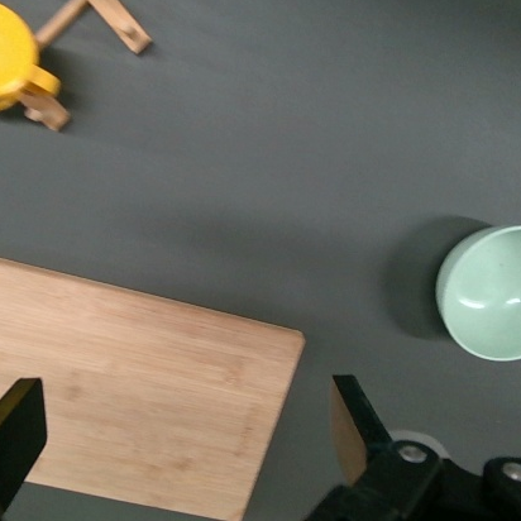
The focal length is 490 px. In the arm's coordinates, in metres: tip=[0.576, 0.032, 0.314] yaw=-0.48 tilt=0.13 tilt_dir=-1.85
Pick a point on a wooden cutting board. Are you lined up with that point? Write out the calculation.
Wooden cutting board: at (127, 376)
Where the gripper would land: (200, 216)
Gap right in the image: about -0.081 m
Gap up in the image: about -0.163 m
Image right, in the arm's axes = (cos(yaw), sin(yaw)) = (cos(-0.48), sin(-0.48)) = (0.887, -0.462)
Image up, in the arm's axes = (-sin(yaw), cos(yaw)) = (0.462, 0.887)
Move = gap right * image right + gap up * image up = -0.081 * (0.887, -0.462) + (-0.163) * (0.462, 0.887) = (-0.147, -0.107) m
Target = tip + move = (0.576, 0.032) + (-0.147, -0.107) = (0.429, -0.075) m
Length of the move = sqrt((-0.147)^2 + (-0.107)^2) = 0.182 m
Lined up (within 0.02 m)? 0.182 >= 0.02, so no
